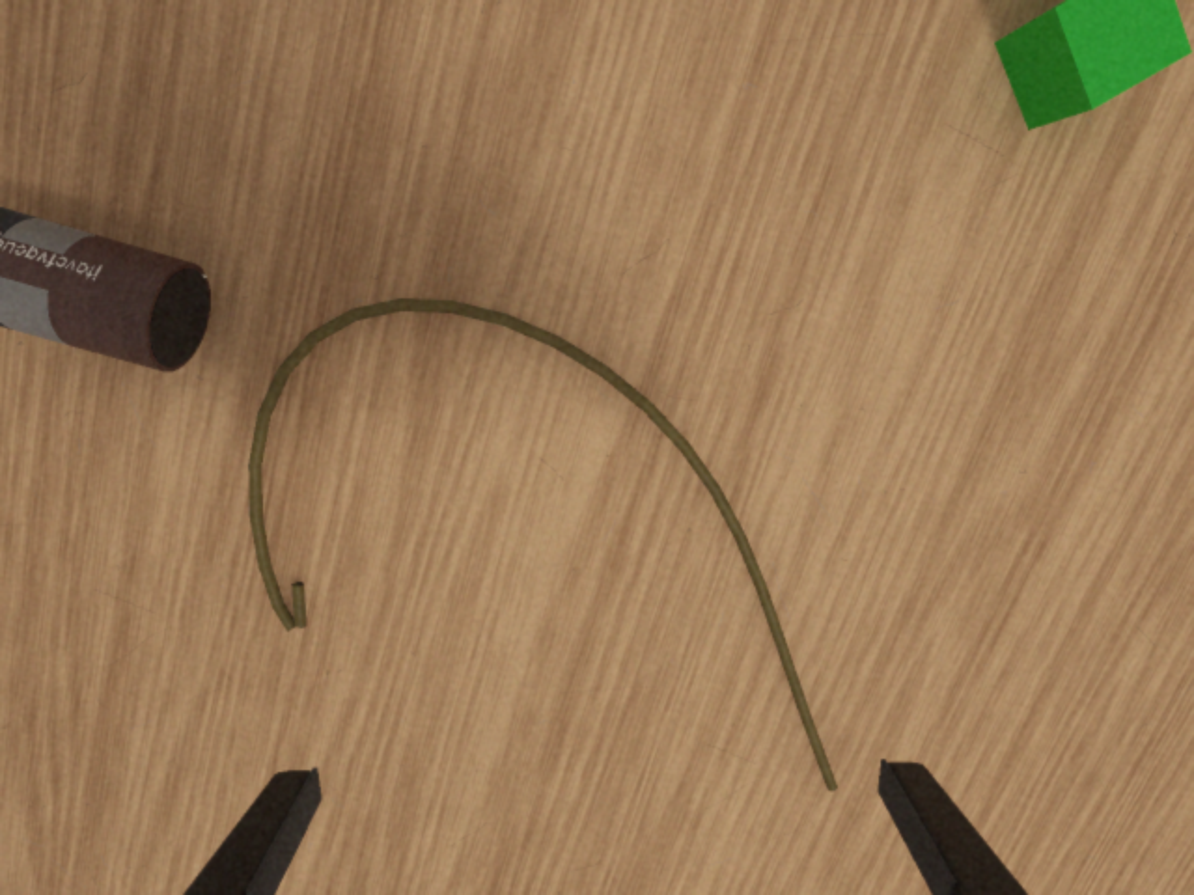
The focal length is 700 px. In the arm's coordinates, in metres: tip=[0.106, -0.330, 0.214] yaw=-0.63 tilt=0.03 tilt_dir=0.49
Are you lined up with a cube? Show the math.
Cube: at (1088, 55)
Spot straight below the gripper: (592, 546)
Error right in the picture ~ 0.131 m
Error up in the picture ~ 0.145 m
Picture right, in the arm's axes = (cos(yaw), sin(yaw)) = (cos(-0.63), sin(-0.63)) = (0.808, -0.589)
Picture up, in the arm's axes = (-sin(yaw), cos(yaw)) = (0.589, 0.808)
Move = error right * picture right + error up * picture up = 0.131 * (0.808, -0.589) + 0.145 * (0.589, 0.808) = (0.191, 0.040) m
Target = tip + move = (0.106, -0.330) + (0.191, 0.040) = (0.297, -0.290) m
Distance to move = sqrt(0.191**2 + 0.040**2) = 0.195 m
Lined up (within 0.02 m)? 0.195 >= 0.02, so no
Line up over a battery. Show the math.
Battery: at (99, 293)
Spot straight below the gripper: (592, 546)
Error right in the picture ~ -0.131 m
Error up in the picture ~ 0.086 m
Picture right, in the arm's axes = (cos(yaw), sin(yaw)) = (cos(-0.63), sin(-0.63)) = (0.808, -0.589)
Picture up, in the arm's axes = (-sin(yaw), cos(yaw)) = (0.589, 0.808)
Move = error right * picture right + error up * picture up = -0.131 * (0.808, -0.589) + 0.086 * (0.589, 0.808) = (-0.055, 0.147) m
Target = tip + move = (0.106, -0.330) + (-0.055, 0.147) = (0.051, -0.183) m
Distance to move = sqrt((-0.055)**2 + 0.147**2) = 0.157 m
Lined up already (within 0.02 m)? 0.157 >= 0.02, so no
